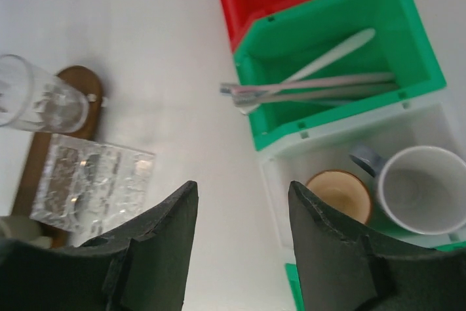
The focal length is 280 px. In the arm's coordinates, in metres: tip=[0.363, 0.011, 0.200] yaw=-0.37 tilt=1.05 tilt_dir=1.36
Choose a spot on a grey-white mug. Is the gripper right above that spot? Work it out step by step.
Grey-white mug: at (426, 182)
Spot straight below the gripper: (288, 188)
Error right in the picture ≈ 0.130 m
Error up in the picture ≈ 0.004 m
Picture right, in the arm's axes = (cos(yaw), sin(yaw)) = (cos(-0.37), sin(-0.37)) = (0.932, -0.362)
Picture up, in the arm's axes = (-sin(yaw), cos(yaw)) = (0.362, 0.932)
Move = error right × picture right + error up × picture up = 0.130 × (0.932, -0.362) + 0.004 × (0.362, 0.932) = (0.123, -0.043) m
New position = tip + move = (0.363, 0.011) + (0.123, -0.043) = (0.486, -0.032) m
Distance to move = √(0.123² + (-0.043)²) = 0.130 m
Lined up (within 0.02 m)? 0.130 ≥ 0.02, so no
